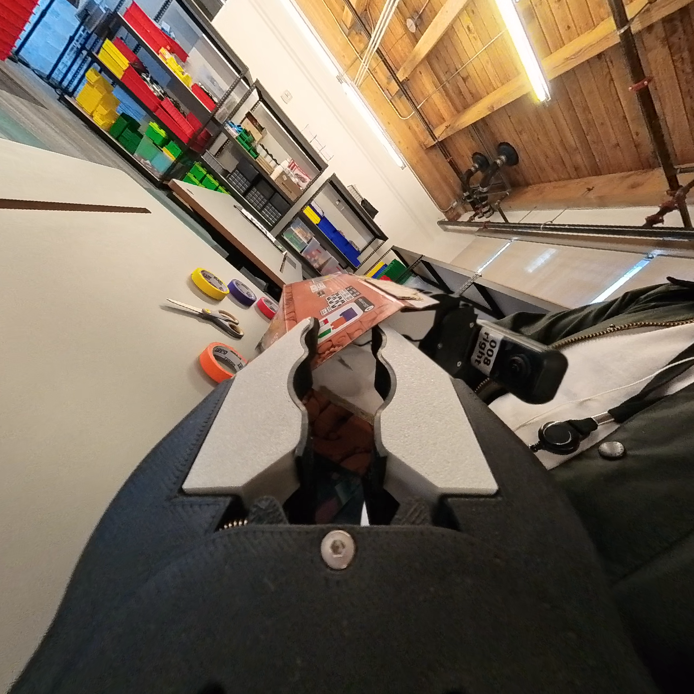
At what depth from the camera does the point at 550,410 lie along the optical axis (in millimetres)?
323

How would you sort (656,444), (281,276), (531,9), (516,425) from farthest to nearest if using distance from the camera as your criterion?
1. (531,9)
2. (281,276)
3. (516,425)
4. (656,444)

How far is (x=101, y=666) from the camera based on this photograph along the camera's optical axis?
39 mm

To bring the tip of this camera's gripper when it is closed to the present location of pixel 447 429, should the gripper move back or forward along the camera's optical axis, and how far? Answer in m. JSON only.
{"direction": "back", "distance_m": 0.076}

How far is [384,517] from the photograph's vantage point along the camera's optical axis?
0.958ft

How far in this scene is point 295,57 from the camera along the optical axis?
13.014ft

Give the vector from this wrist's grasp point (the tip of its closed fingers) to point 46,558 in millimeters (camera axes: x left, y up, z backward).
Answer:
(227, -174, -67)

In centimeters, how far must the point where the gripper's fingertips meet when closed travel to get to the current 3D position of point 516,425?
28.8

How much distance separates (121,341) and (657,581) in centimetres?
62.0

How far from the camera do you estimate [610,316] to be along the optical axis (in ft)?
1.258

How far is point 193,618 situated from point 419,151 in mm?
5662

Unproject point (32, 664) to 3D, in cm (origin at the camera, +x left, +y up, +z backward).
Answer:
(4.6, -4.6, -4.2)

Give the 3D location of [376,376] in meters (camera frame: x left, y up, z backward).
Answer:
(-0.011, -0.011, -0.110)

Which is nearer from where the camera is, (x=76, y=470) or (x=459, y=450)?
(x=459, y=450)

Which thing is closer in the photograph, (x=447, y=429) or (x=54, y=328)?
(x=447, y=429)

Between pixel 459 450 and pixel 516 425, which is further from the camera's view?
pixel 516 425

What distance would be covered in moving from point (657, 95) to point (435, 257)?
9.526 ft

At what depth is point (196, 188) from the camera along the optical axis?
1496 millimetres

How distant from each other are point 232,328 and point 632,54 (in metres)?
2.634

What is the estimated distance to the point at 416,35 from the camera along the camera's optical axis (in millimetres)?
3414

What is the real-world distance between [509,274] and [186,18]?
5.051m

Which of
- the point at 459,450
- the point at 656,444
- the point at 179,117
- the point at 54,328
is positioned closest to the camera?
the point at 459,450

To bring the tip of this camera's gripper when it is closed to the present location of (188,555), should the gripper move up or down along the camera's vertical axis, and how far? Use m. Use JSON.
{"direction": "down", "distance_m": 0.050}

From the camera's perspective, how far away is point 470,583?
0.151 feet

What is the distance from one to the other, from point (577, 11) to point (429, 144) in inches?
94.75

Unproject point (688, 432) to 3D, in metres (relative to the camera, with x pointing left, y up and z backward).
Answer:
(-0.287, -0.071, -0.244)

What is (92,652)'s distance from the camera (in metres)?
0.040
